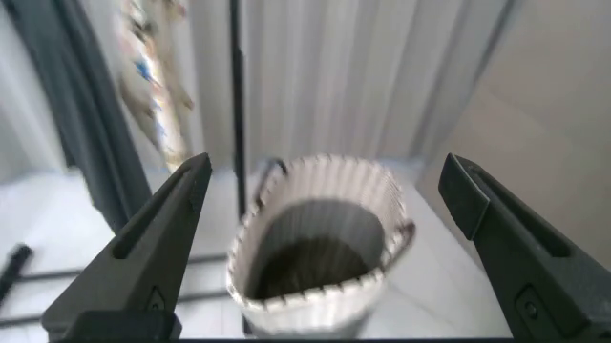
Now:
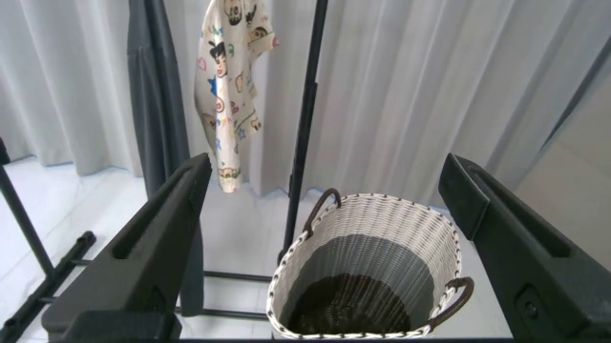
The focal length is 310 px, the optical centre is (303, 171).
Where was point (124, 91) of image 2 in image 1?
[28, 83]
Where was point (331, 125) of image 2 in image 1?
[270, 93]
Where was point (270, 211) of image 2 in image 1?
[221, 189]
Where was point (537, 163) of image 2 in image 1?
[465, 106]
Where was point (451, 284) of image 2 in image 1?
[397, 230]
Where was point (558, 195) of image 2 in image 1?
[484, 133]
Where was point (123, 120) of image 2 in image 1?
[36, 116]
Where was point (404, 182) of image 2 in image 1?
[350, 138]
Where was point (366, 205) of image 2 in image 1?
[312, 169]
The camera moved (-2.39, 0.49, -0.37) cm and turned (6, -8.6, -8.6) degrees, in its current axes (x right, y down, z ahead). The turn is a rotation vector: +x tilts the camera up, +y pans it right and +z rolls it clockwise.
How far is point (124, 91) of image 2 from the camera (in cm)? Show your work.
Match in image 1: (28, 83)
Lens distortion: small
With the camera's turn undone = (28, 83) rotated by (-6, 8.6, 8.6) degrees = (119, 93)
Parallax in x = 119 - 124 = -5 px, too small to triangulate
Depth ≈ 126.8 cm
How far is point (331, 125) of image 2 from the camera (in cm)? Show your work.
Match in image 1: (270, 93)
Lens distortion: small
With the camera's turn undone = (270, 93) rotated by (-6, 8.6, 8.6) degrees = (326, 126)
Parallax in x = 326 - 331 = -5 px, too small to triangulate
Depth ≈ 138.1 cm
